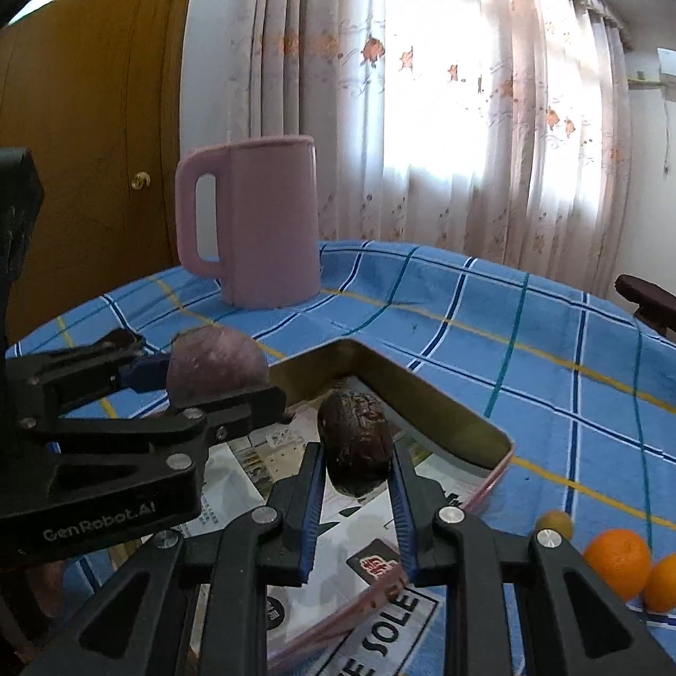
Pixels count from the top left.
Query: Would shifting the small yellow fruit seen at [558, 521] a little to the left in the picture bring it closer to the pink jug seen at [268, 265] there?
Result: Yes
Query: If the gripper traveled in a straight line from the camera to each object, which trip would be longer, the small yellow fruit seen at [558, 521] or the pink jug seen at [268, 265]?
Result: The pink jug
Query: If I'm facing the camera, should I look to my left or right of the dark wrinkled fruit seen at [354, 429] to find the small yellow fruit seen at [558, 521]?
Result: Left
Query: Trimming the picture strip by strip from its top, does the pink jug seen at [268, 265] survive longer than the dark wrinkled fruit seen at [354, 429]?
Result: No
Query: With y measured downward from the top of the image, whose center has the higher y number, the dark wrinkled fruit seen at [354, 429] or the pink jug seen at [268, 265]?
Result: The dark wrinkled fruit
